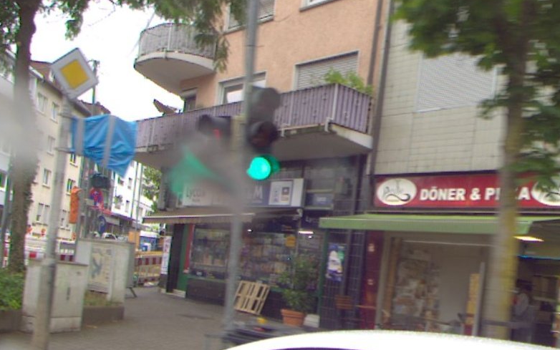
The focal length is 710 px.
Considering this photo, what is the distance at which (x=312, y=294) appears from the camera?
15.4 m

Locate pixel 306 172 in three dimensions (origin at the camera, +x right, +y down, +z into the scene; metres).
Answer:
(0.71, -0.06, 18.20)

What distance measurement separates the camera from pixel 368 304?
15.6 meters

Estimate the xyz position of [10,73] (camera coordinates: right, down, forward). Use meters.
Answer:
(-5.59, -1.97, 16.33)

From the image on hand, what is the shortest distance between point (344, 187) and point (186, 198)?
24.1ft

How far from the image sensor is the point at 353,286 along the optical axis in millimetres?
16000

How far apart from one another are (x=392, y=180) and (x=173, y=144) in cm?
761

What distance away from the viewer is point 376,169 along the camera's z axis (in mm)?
15725

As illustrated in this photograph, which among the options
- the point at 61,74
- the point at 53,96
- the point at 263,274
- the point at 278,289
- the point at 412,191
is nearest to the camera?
the point at 61,74

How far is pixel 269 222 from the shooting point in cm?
1973

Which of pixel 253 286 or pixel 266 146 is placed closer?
pixel 266 146

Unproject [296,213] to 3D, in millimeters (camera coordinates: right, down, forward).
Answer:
(455, 946, 18089)

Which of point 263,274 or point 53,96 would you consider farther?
point 53,96

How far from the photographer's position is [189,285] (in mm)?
21870

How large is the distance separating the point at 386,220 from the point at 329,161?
4.45 metres

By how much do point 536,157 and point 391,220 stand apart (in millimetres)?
9330

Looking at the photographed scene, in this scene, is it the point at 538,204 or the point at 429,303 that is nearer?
the point at 538,204

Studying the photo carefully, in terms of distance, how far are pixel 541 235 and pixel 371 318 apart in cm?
420

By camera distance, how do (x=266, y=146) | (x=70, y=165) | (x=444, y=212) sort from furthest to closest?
(x=70, y=165) → (x=444, y=212) → (x=266, y=146)

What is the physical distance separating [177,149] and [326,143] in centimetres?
582

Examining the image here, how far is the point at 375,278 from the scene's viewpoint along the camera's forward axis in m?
15.7

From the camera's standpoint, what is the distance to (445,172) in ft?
46.3

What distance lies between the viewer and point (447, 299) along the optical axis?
13.0 metres
